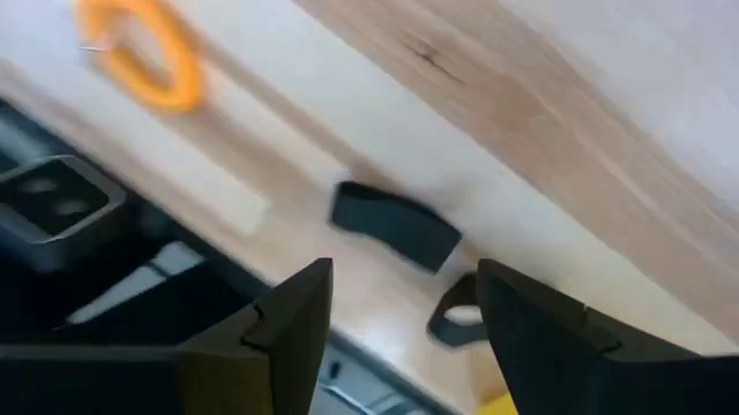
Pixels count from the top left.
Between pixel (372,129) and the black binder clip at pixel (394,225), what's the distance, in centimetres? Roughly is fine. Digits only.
4

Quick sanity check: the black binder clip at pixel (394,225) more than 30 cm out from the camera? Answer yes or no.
no

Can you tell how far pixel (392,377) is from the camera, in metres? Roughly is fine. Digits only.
0.23

